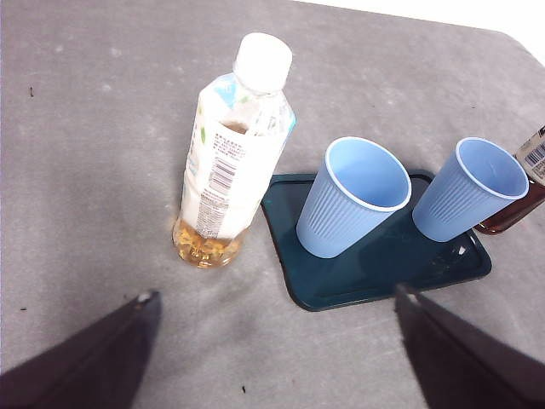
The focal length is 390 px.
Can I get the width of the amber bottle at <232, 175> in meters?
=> 0.059
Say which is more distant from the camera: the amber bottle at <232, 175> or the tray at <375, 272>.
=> tray
